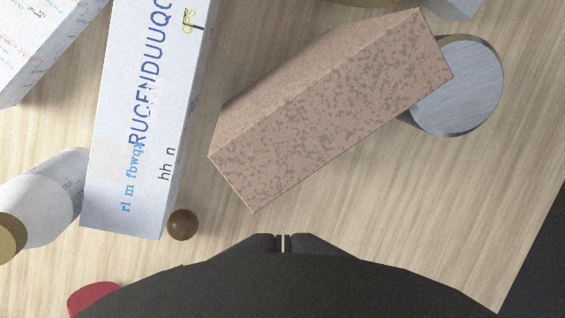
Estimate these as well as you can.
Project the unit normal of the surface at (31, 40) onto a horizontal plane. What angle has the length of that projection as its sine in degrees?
0°
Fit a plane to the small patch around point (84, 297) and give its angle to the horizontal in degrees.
90°
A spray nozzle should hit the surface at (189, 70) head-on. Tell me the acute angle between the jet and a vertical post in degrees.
0°
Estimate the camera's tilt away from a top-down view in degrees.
17°
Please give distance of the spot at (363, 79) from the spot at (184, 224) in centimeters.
23.3 centimeters
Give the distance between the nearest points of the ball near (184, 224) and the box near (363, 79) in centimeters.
8.8 centimeters
